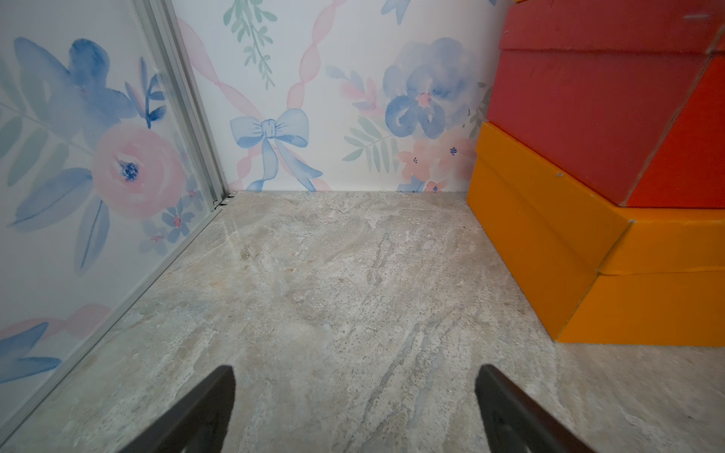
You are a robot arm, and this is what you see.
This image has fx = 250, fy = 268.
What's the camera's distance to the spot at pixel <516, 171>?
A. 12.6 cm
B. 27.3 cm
B
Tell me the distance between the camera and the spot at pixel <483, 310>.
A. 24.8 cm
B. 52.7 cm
A
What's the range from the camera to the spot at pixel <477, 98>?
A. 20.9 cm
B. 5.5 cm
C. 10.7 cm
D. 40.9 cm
D
